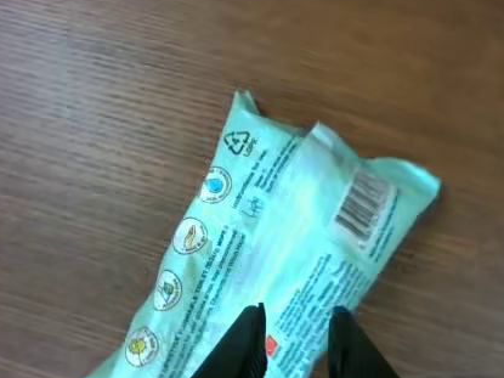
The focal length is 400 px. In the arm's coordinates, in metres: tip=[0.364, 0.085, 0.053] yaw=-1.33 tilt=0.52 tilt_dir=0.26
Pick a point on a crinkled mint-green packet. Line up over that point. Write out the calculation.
Crinkled mint-green packet: pixel (276, 280)
Spot straight below the gripper: (297, 294)
Gap right in the image: about -0.007 m
Gap up in the image: about 0.005 m
Image right, in the arm's axes = (cos(yaw), sin(yaw)) = (cos(-1.33), sin(-1.33)) = (0.238, -0.971)
Image up, in the arm's axes = (-sin(yaw), cos(yaw)) = (0.971, 0.238)
Move = gap right * image right + gap up * image up = -0.007 * (0.238, -0.971) + 0.005 * (0.971, 0.238) = (0.003, 0.008) m
Target = tip + move = (0.364, 0.085) + (0.003, 0.008) = (0.367, 0.093) m
Length of the move = sqrt(0.003^2 + 0.008^2) = 0.009 m
Already lined up (within 0.02 m)? 0.009 < 0.02, so yes
